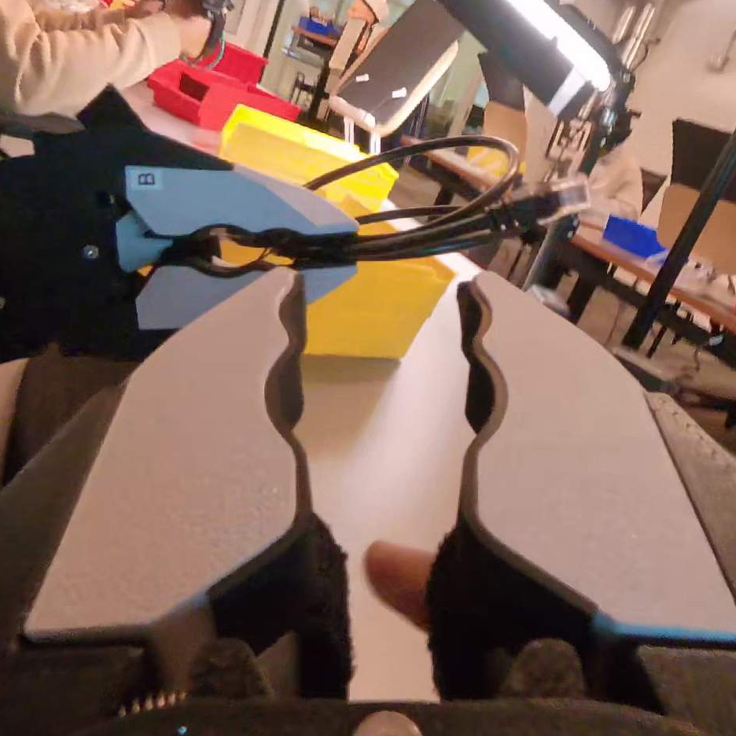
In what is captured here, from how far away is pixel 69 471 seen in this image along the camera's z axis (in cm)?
8.2

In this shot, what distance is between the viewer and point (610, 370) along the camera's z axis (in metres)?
0.097

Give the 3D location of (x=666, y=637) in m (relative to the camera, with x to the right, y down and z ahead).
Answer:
(0.030, 0.026, 0.064)

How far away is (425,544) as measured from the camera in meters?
0.393

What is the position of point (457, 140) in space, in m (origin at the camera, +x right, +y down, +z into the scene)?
(0.053, -0.135, 0.356)

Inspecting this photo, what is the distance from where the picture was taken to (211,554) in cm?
7.2

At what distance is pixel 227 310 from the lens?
0.112 metres

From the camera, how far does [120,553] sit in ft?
0.238

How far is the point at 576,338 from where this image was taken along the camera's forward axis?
104mm

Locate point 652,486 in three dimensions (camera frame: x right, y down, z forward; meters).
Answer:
(0.036, 0.014, 0.079)

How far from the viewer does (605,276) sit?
2.381m

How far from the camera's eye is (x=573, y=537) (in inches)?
2.88
